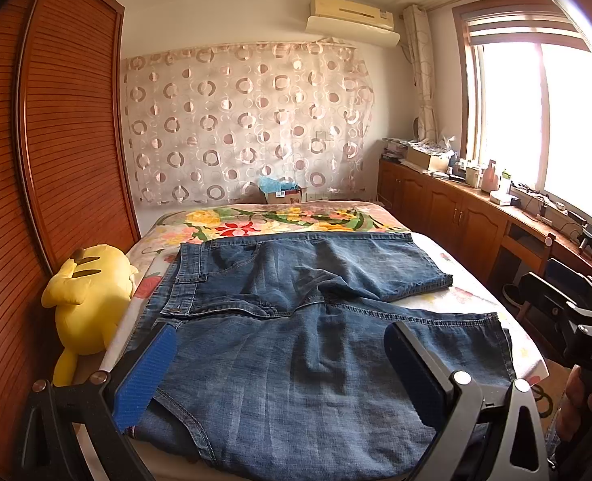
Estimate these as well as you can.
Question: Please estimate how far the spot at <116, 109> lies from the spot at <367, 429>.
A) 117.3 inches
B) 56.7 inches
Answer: B

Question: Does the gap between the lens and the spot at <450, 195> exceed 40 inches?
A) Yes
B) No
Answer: A

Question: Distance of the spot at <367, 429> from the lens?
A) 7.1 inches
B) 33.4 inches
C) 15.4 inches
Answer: A

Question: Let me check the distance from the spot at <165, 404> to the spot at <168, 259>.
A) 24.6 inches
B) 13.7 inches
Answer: B

